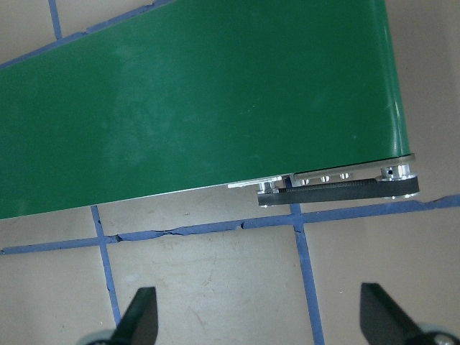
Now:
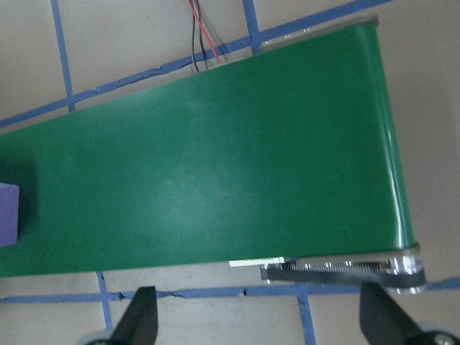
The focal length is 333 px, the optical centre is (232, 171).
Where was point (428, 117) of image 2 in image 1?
[422, 38]
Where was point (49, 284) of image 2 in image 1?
[46, 232]
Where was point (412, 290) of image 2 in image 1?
[406, 196]
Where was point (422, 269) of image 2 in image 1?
[416, 177]
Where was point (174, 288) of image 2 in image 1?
[171, 226]
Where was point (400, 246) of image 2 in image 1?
[396, 154]
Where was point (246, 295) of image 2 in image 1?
[243, 227]
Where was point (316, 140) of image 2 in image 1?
[313, 54]
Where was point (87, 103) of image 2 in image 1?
hidden
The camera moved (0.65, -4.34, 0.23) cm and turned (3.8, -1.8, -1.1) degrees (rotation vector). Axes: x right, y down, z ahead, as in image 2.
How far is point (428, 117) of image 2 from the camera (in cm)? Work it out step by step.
Match in image 1: (422, 38)
Lens distortion: small
Corrected for the turn = (422, 38) rotated by (-3.8, 1.8, 1.1) degrees = (434, 65)
Shift in y = 65 - 117 = -52 px
Pixels from centre = 65 - 171 = -106 px
Depth = (focal length * move down - pixels from centre * move ahead) / shift = (333 * (-4.34) - (-106) * 0.23) / (-52) = (-1445.22 - (-24.38)) / (-52) = -1420.84 / (-52) = 27.3 cm
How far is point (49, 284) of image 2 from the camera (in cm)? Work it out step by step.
Match in image 1: (46, 232)
Lens distortion: small
Corrected for the turn = (46, 232) rotated by (-3.8, 1.8, 1.1) degrees = (56, 250)
Shift in y = 250 - 284 = -34 px
Pixels from centre = 250 - 171 = 79 px
Depth = (focal length * move down - pixels from centre * move ahead) / shift = (333 * (-4.34) - 79 * 0.23) / (-34) = (-1445.22 - 18.17) / (-34) = -1463.39 / (-34) = 43.0 cm
